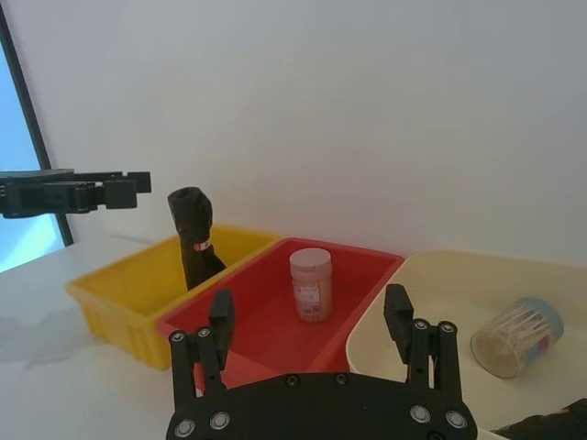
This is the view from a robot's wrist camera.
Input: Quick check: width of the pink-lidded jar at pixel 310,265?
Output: approx. 0.044 m
